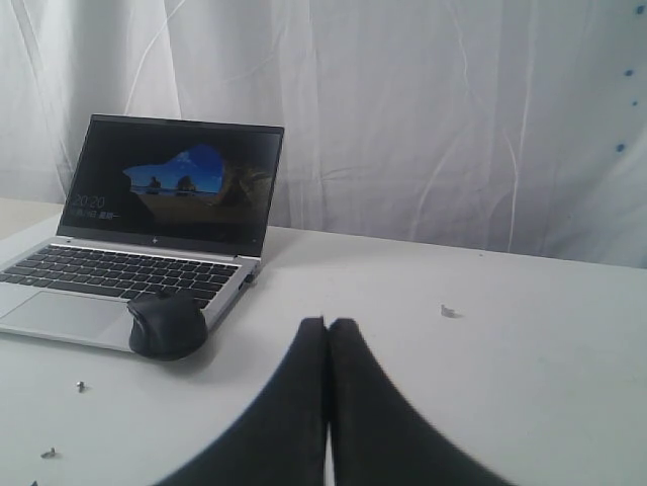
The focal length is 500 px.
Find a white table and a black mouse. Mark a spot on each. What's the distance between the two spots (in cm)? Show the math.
White table: pixel (526, 366), depth ≈ 47.8 cm
Black mouse: pixel (164, 324), depth ≈ 45.6 cm
Gap across the image ≈ 34.1 cm
Depth gap = 47.8 - 45.6 = 2.2 cm
Distance = sqrt(gap across the image^2 + depth gap^2) = sqrt(34.1^2 + 2.2^2) = 34.2 cm
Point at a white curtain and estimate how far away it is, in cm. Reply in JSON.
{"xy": [455, 122], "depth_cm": 76.8}
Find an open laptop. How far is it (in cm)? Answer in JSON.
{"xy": [153, 233], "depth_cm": 68.2}
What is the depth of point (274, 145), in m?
0.70
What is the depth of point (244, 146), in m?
0.70
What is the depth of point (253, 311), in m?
0.56
